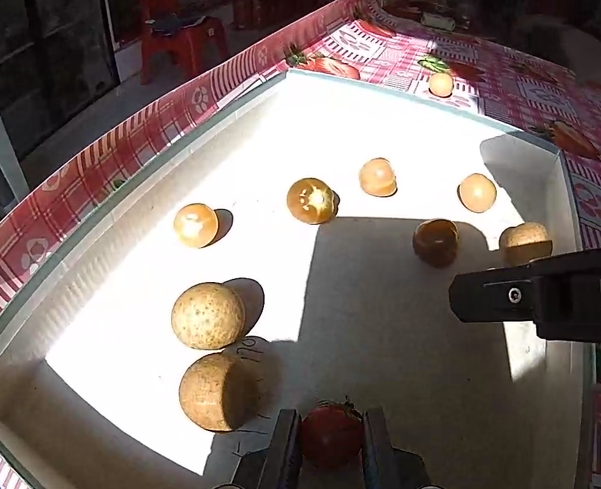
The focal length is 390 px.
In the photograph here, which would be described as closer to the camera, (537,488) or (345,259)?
(537,488)

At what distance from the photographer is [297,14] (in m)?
3.157

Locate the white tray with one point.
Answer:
(574, 242)

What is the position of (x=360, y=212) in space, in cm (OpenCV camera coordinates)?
(3.1, -1.7, 20.3)

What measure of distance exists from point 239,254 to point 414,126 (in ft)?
0.522

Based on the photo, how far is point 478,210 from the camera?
0.205m

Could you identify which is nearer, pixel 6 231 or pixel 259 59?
pixel 6 231

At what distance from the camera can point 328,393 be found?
0.430 feet

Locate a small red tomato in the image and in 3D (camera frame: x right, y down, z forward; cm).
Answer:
(331,440), at (0.8, 5.4, 9.8)

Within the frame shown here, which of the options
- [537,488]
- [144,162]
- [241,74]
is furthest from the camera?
[241,74]

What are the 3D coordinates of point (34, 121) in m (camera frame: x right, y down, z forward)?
(-1.170, -0.604, 1.397)

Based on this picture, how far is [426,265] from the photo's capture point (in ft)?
0.581

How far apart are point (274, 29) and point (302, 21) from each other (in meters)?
2.889

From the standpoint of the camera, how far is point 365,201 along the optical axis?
8.29 inches

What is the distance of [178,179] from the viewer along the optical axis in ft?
0.669

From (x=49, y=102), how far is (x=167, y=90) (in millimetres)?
598

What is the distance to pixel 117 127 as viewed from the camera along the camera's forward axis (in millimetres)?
186

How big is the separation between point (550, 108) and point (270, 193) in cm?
36.0

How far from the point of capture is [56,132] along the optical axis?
155.8 centimetres
